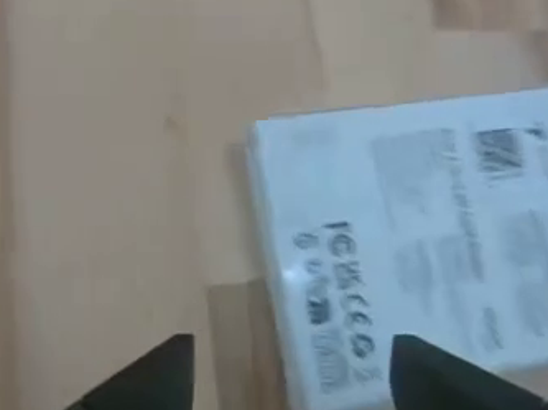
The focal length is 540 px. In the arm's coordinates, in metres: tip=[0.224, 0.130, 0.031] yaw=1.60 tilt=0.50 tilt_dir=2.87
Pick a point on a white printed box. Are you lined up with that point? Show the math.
White printed box: pixel (448, 234)
Where the gripper would land: (253, 345)
Error right in the image ≈ 0.057 m
Error up in the image ≈ 0.033 m
Image right, in the arm's axes = (cos(yaw), sin(yaw)) = (cos(1.60), sin(1.60)) = (-0.029, 1.000)
Image up, in the arm's axes = (-sin(yaw), cos(yaw)) = (-1.000, -0.029)
Move = error right × image right + error up × image up = 0.057 × (-0.029, 1.000) + 0.033 × (-1.000, -0.029) = (-0.035, 0.056) m
Goal = tip + move = (0.224, 0.130) + (-0.035, 0.056) = (0.189, 0.186) m
Distance to move = √((-0.035)² + 0.056²) = 0.066 m
Lined up (within 0.02 m)? 0.066 ≥ 0.02, so no
